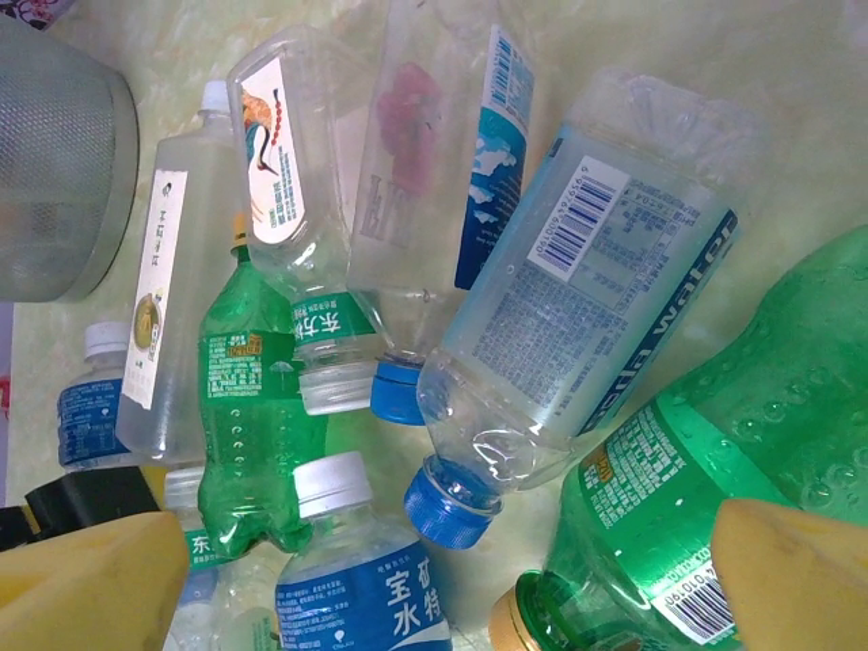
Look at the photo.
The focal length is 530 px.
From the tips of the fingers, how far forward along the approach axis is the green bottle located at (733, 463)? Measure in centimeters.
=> 2.7
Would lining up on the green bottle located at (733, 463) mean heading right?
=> Yes.
